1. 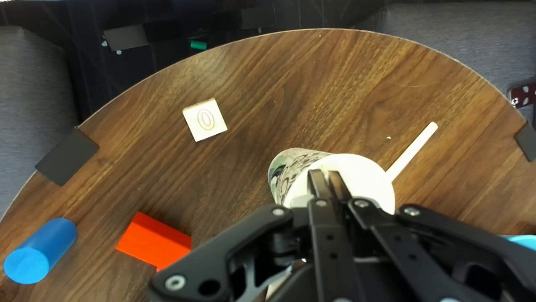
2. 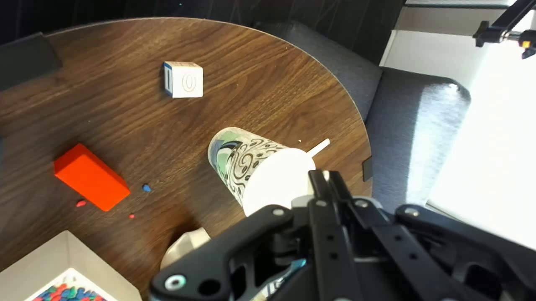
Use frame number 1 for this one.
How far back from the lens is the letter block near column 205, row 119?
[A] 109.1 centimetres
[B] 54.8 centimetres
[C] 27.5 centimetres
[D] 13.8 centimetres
C
